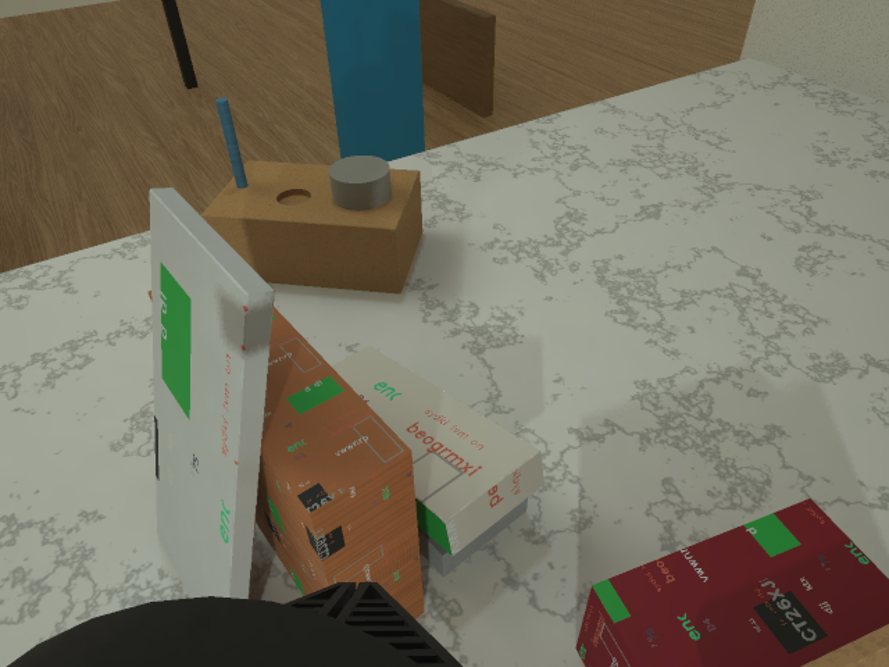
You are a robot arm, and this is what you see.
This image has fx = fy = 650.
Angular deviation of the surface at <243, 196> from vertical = 90 degrees
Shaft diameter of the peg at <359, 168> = 4 cm
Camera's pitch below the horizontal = 41 degrees
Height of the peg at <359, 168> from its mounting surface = 2 cm
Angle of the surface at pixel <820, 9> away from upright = 0 degrees
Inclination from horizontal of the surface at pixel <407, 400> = 12 degrees
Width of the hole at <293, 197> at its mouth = 2 cm
